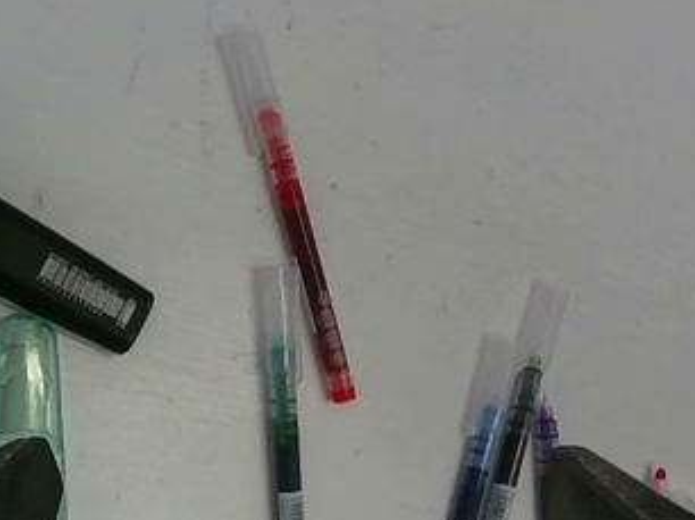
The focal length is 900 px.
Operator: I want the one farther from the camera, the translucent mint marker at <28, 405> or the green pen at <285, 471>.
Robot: The green pen.
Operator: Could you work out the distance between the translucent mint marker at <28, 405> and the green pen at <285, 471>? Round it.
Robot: Roughly 0.09 m.
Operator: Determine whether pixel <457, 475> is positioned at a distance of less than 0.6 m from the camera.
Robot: Yes.
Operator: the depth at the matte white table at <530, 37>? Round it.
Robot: Roughly 0.42 m.
